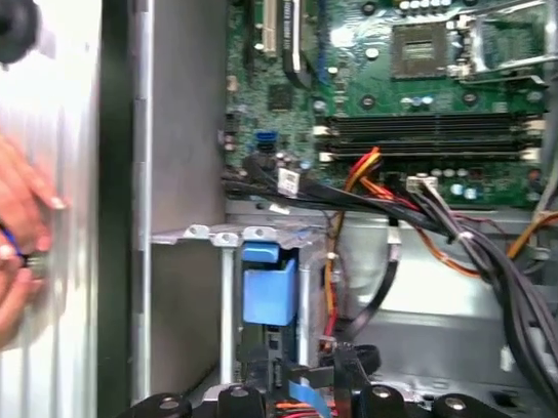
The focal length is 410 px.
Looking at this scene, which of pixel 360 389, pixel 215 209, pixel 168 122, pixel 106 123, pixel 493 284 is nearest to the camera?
pixel 360 389

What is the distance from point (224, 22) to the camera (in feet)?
1.124

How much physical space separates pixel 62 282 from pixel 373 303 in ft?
1.051

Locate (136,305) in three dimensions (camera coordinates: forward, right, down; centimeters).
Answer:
(20.4, -7.1, 4.9)

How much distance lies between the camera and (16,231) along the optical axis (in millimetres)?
384

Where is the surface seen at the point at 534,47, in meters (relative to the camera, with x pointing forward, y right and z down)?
(0.284, 0.182, -0.115)

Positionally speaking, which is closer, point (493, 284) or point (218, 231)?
point (218, 231)

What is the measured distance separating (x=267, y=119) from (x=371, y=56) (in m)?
0.096

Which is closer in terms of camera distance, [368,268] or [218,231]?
[218,231]

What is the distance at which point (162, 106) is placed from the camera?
25.4cm

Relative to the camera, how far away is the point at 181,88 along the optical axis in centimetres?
27.6

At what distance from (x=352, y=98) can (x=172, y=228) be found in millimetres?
172

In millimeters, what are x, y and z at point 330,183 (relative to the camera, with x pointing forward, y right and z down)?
(328, 41, -20)

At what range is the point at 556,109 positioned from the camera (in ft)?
0.962

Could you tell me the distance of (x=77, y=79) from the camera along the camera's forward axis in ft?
1.343

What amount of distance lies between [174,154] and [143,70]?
0.078m

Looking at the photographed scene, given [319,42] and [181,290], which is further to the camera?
[319,42]

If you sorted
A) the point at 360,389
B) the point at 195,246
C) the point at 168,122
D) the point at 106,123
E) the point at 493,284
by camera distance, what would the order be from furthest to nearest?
the point at 195,246, the point at 168,122, the point at 493,284, the point at 106,123, the point at 360,389

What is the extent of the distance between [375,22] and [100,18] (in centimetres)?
20.8

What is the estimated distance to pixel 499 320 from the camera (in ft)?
1.036

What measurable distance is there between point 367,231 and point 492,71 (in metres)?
0.150

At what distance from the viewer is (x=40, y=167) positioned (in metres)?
0.424

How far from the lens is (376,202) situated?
25.7 cm
